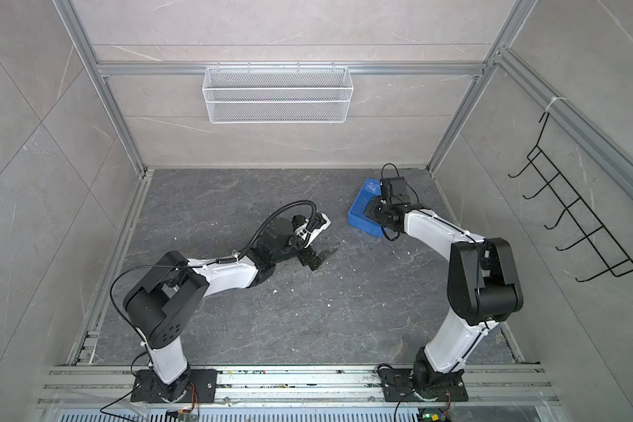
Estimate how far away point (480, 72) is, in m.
0.945
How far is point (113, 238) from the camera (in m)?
1.082
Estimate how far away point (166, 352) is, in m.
0.560
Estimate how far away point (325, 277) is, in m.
0.937
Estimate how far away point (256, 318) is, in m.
0.859
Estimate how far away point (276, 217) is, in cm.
71.8
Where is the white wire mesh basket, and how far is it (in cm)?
(318, 99), 90.0 cm
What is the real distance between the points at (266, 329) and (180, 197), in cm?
57.1
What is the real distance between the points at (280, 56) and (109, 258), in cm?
86.6
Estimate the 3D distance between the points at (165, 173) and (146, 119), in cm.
22.6
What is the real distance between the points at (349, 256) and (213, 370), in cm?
51.5
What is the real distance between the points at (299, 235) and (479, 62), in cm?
79.2
